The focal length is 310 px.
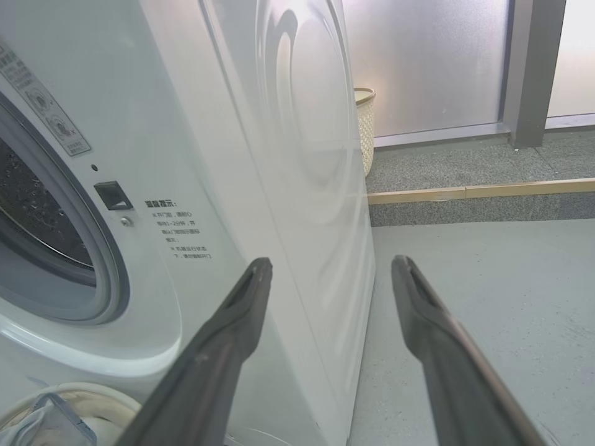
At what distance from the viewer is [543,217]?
0.78 m

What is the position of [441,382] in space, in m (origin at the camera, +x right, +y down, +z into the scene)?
(0.033, 0.037, 0.068)

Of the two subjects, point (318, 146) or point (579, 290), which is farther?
point (579, 290)

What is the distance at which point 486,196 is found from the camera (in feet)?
2.64

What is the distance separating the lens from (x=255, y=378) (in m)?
0.31

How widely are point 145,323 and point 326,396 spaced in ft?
0.75

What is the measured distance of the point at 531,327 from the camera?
21.93 inches

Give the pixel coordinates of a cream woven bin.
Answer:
(365, 123)

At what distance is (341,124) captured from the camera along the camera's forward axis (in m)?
0.46

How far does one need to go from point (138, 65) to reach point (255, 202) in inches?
4.17

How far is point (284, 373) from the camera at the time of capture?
0.29 metres

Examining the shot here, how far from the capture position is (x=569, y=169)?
753 millimetres

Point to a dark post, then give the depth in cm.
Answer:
(525, 69), 78.9 cm

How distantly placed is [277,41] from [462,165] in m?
0.86

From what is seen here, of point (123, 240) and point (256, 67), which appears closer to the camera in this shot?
point (256, 67)

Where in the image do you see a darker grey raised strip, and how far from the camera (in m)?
(555,149), 0.852 m

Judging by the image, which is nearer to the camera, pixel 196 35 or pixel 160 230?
pixel 196 35

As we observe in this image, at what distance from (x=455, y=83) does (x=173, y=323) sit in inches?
42.94

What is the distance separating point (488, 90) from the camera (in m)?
0.96

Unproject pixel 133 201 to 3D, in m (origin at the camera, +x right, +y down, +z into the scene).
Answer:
(-0.106, -0.014, 0.209)
